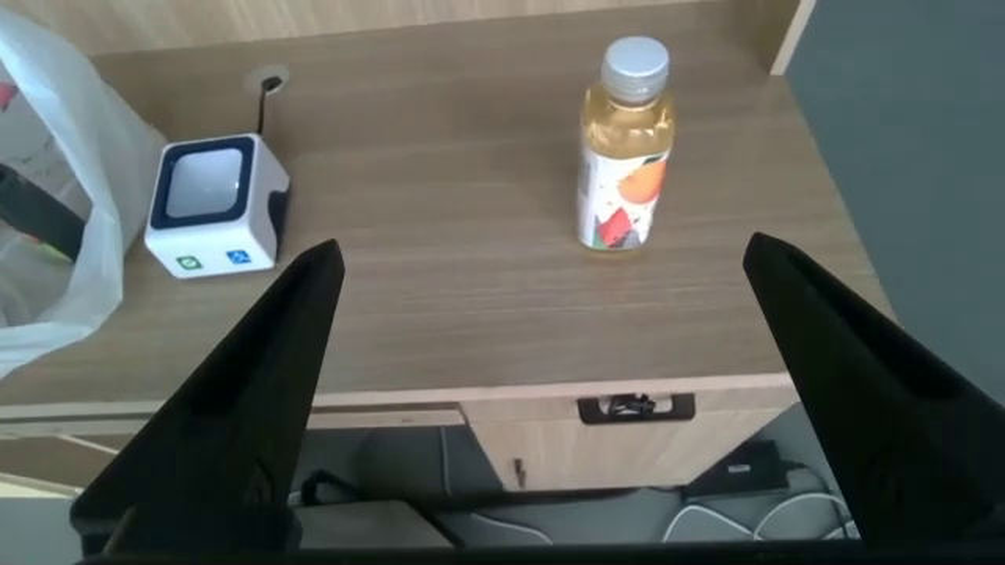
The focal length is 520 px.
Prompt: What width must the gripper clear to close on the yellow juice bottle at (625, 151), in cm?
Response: 5.9 centimetres

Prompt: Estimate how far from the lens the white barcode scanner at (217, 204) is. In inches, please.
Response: 17.5 inches

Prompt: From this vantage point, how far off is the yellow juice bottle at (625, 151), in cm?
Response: 33.5 centimetres

